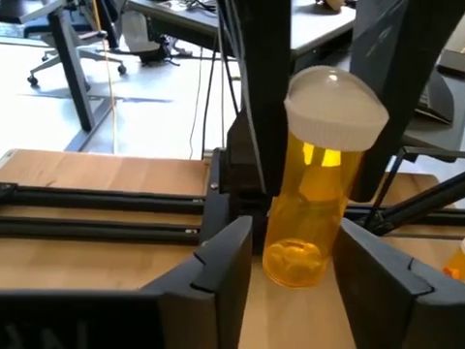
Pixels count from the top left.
1. Does the orange bottle at column 316, row 189 lie closer than 2 in to the tips of the claw? Write 1 for yes and 0 for no.
1
